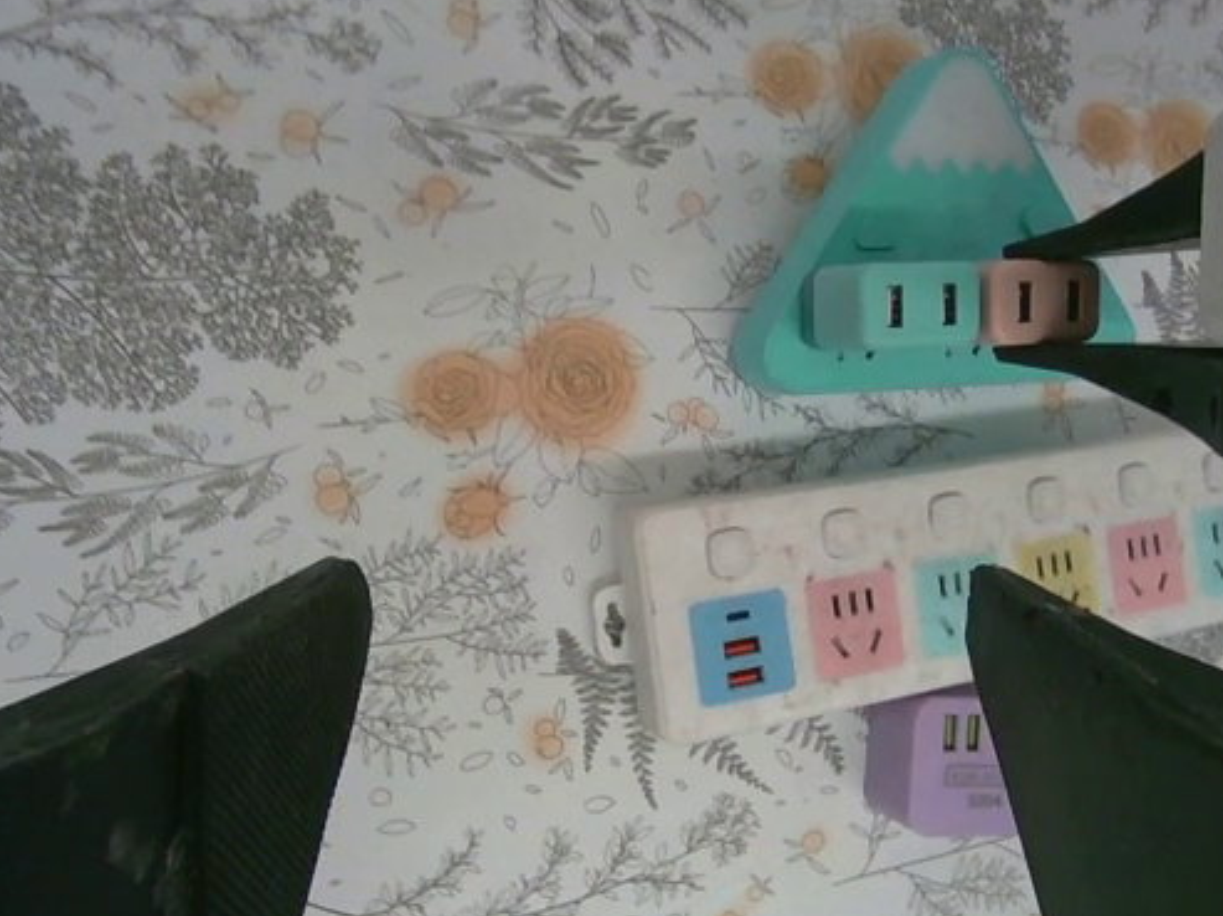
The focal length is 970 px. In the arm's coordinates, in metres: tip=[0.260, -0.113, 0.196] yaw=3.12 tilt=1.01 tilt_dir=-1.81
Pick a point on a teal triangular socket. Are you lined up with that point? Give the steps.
Teal triangular socket: pixel (943, 182)
Spot straight below the gripper: (491, 569)
Offset right in the image ≈ 0.146 m
Offset up in the image ≈ 0.133 m
Image right, in the arm's axes = (cos(yaw), sin(yaw)) = (cos(3.12), sin(3.12)) = (-1.000, 0.022)
Image up, in the arm's axes = (-sin(yaw), cos(yaw)) = (-0.022, -1.000)
Move = offset right × image right + offset up × image up = 0.146 × (-1.000, 0.022) + 0.133 × (-0.022, -1.000) = (-0.149, -0.130) m
Target = tip + move = (0.260, -0.113) + (-0.149, -0.130) = (0.111, -0.243) m
Length of the move = √((-0.149)² + (-0.130)²) = 0.198 m
Lined up (within 0.02 m)? 0.198 ≥ 0.02, so no
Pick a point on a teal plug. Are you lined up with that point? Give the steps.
Teal plug: pixel (871, 306)
Spot straight below the gripper: (491, 569)
Offset right in the image ≈ 0.097 m
Offset up in the image ≈ 0.077 m
Image right, in the arm's axes = (cos(yaw), sin(yaw)) = (cos(3.12), sin(3.12)) = (-1.000, 0.022)
Image up, in the arm's axes = (-sin(yaw), cos(yaw)) = (-0.022, -1.000)
Move = offset right × image right + offset up × image up = 0.097 × (-1.000, 0.022) + 0.077 × (-0.022, -1.000) = (-0.099, -0.075) m
Target = tip + move = (0.260, -0.113) + (-0.099, -0.075) = (0.161, -0.188) m
Length of the move = √((-0.099)² + (-0.075)²) = 0.124 m
Lined up (within 0.02 m)? 0.124 ≥ 0.02, so no
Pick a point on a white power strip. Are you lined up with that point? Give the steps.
White power strip: pixel (790, 604)
Spot straight below the gripper: (491, 569)
Offset right in the image ≈ 0.095 m
Offset up in the image ≈ -0.012 m
Image right, in the arm's axes = (cos(yaw), sin(yaw)) = (cos(3.12), sin(3.12)) = (-1.000, 0.022)
Image up, in the arm's axes = (-sin(yaw), cos(yaw)) = (-0.022, -1.000)
Move = offset right × image right + offset up × image up = 0.095 × (-1.000, 0.022) + (-0.012) × (-0.022, -1.000) = (-0.095, 0.014) m
Target = tip + move = (0.260, -0.113) + (-0.095, 0.014) = (0.165, -0.099) m
Length of the move = √((-0.095)² + 0.014²) = 0.096 m
Lined up (within 0.02 m)? 0.096 ≥ 0.02, so no
